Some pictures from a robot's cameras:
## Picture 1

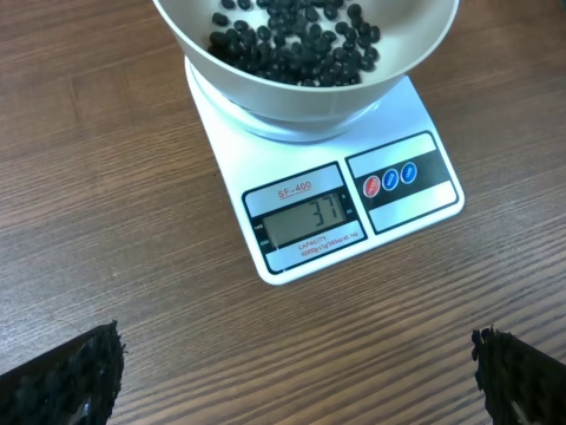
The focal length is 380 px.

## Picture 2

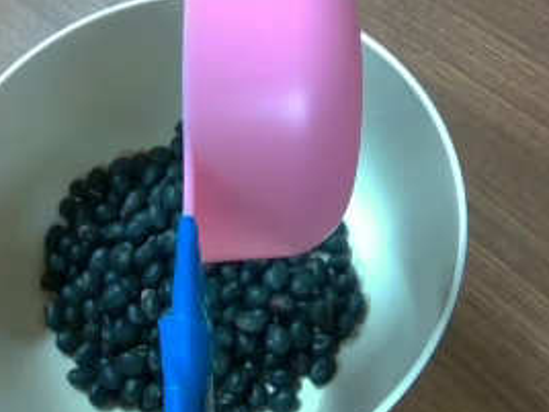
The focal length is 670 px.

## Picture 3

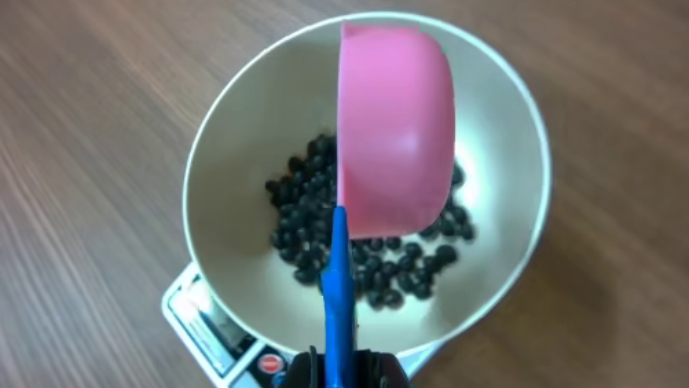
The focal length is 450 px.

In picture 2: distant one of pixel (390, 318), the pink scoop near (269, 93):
Pixel (390, 318)
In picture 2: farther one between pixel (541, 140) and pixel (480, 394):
Pixel (541, 140)
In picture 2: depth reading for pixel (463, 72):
33.3 cm
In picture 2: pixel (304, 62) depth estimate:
12.8 cm
